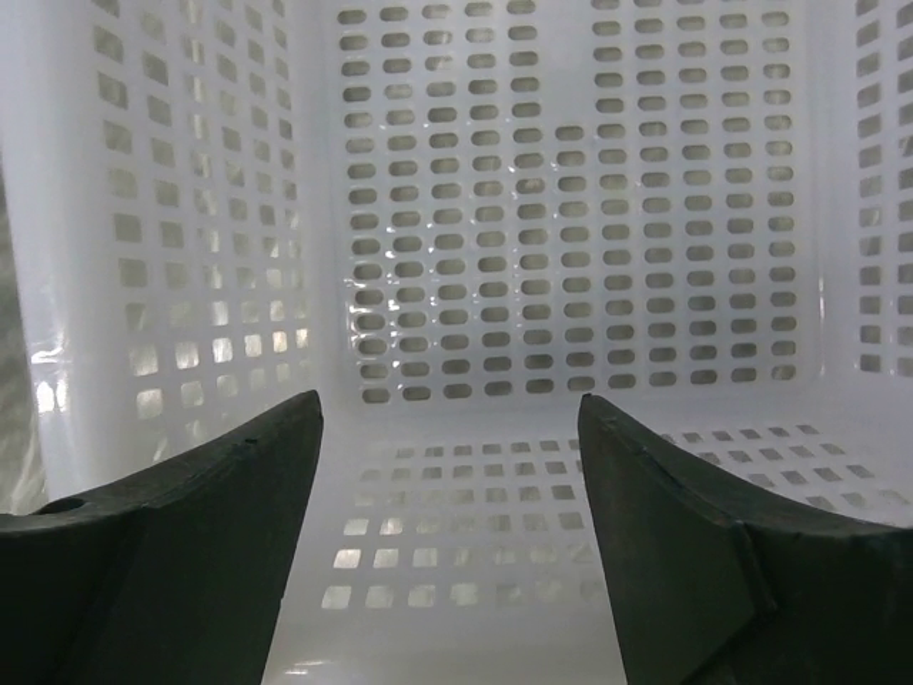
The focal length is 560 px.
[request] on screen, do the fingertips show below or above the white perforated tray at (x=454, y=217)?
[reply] below
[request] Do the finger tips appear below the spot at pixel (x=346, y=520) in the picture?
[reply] no
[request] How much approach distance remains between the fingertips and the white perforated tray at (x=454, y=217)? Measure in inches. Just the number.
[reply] 3.7
